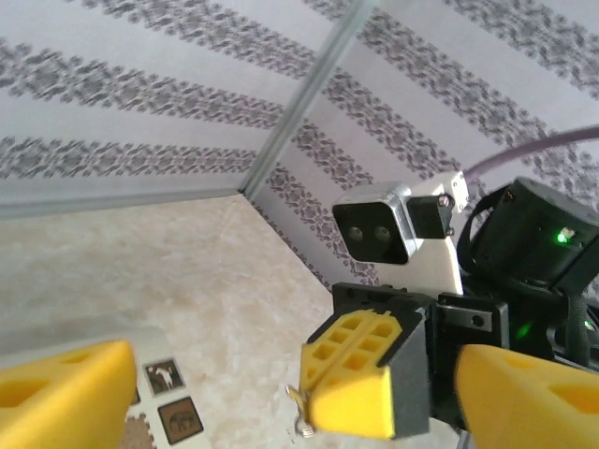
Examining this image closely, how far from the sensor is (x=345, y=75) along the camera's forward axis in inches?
31.76

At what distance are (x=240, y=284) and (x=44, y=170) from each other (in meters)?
0.368

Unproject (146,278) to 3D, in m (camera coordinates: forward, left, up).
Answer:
(0.582, 0.233, -0.080)

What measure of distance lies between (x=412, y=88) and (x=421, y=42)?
0.085 meters

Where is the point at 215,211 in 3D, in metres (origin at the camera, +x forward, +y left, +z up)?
(0.818, 0.172, 0.035)

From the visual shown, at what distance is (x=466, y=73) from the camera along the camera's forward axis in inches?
26.58

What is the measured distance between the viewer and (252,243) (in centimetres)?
80.4

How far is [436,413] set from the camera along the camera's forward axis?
19.8cm

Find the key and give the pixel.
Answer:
[301, 412]

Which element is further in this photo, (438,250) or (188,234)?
(188,234)

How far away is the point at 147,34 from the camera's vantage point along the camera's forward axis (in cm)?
52.5

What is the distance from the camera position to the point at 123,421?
9.1 centimetres

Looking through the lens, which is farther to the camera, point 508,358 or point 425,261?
point 425,261

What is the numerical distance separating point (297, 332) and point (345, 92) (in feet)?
1.714

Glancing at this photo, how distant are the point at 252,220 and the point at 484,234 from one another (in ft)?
2.183

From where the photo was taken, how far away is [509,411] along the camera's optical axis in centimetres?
7.4

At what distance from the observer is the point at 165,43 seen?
55.3cm

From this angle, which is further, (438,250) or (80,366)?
(438,250)
